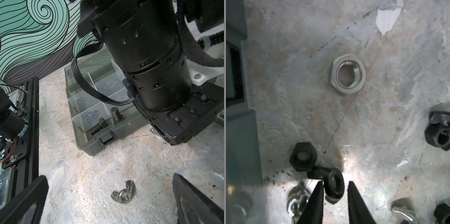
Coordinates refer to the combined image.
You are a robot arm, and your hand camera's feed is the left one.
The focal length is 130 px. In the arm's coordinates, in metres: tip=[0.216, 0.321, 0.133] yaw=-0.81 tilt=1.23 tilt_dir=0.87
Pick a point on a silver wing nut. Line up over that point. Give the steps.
Silver wing nut: at (123, 194)
Where the gripper would land: (133, 206)
Error right in the picture: about -0.012 m
Error up in the picture: about 0.014 m
Picture right, in the arm's axes = (cos(yaw), sin(yaw)) = (cos(-0.81), sin(-0.81)) = (0.689, -0.724)
Picture up, in the arm's axes = (-sin(yaw), cos(yaw)) = (0.724, 0.689)
Move = error right * picture right + error up * picture up = -0.012 * (0.689, -0.724) + 0.014 * (0.724, 0.689) = (0.002, 0.018) m
Goal = tip + move = (0.216, 0.321) + (0.002, 0.018) = (0.218, 0.339) m
Length of the move = sqrt(0.002^2 + 0.018^2) = 0.018 m
Lined up before the move (within 0.02 m)? 0.018 < 0.02, so yes
